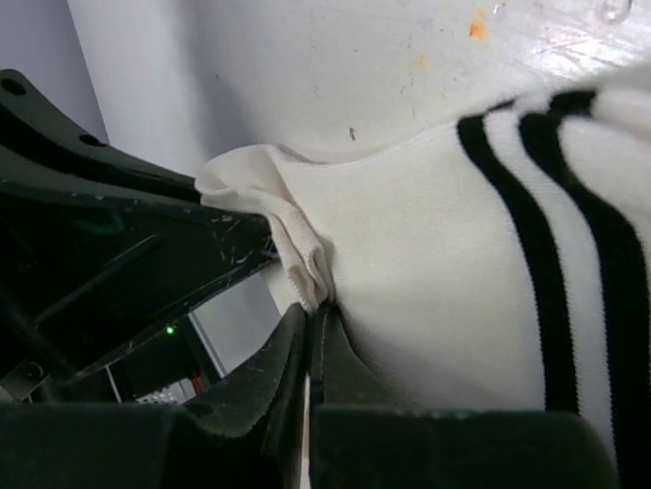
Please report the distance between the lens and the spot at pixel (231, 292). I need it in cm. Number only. 28.2
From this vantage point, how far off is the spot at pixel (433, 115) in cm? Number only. 8.7
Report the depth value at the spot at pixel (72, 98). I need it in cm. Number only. 58.0
